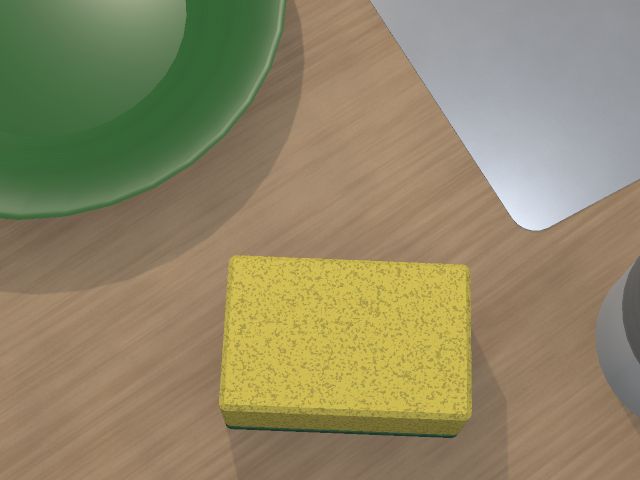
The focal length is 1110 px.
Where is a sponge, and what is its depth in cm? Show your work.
Location: (346, 347)
Opposite edges: (223, 341), (470, 351)
Apparent span = sqrt((470 - 223)^2 + (351 - 341)^2) = 247 px
Real span: about 9.1 cm
Distance = focal length * real span / apparent span = 1110 * 9.1 / 247 = 40.9 cm
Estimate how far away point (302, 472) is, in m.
0.43
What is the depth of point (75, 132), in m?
0.48
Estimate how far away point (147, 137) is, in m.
0.47
